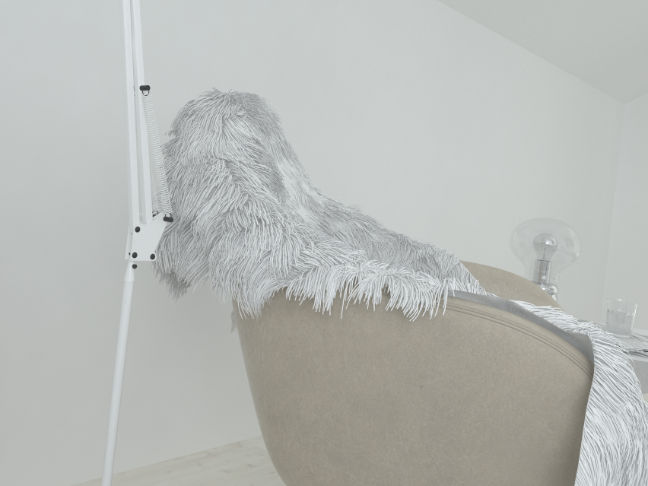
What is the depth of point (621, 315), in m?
1.581
